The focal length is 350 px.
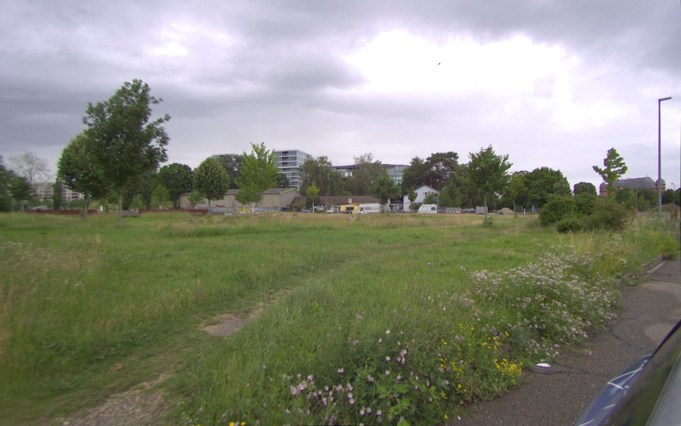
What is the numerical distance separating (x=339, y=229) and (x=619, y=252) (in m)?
14.3

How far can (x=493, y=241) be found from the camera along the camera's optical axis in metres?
13.7

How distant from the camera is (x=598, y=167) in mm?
25408

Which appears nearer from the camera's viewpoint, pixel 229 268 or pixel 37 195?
pixel 229 268

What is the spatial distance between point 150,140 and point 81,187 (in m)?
15.9

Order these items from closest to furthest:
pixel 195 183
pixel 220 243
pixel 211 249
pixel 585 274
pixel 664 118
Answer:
pixel 585 274, pixel 211 249, pixel 220 243, pixel 664 118, pixel 195 183

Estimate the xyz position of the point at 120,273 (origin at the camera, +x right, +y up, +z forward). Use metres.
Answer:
(-4.30, -1.24, 7.02)

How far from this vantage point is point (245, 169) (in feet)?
101

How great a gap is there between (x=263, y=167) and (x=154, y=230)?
1286cm

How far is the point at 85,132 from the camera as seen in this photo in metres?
20.0

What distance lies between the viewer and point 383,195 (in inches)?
1976

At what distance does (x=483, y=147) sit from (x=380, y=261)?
18.1 m

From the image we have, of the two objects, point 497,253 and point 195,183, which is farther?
point 195,183

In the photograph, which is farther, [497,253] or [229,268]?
[497,253]

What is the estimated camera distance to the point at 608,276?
632 centimetres

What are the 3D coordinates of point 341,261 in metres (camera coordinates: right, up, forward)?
(0.13, -1.30, 9.02)

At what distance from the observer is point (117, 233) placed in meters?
19.2

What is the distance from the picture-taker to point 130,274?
6.91 meters

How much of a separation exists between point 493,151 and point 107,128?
79.8 ft

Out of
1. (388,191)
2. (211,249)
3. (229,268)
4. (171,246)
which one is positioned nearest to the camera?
(229,268)

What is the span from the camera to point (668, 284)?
695cm

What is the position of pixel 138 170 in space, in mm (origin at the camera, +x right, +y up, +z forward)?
(-12352, 2335, 22076)

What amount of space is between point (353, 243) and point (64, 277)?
8.69m
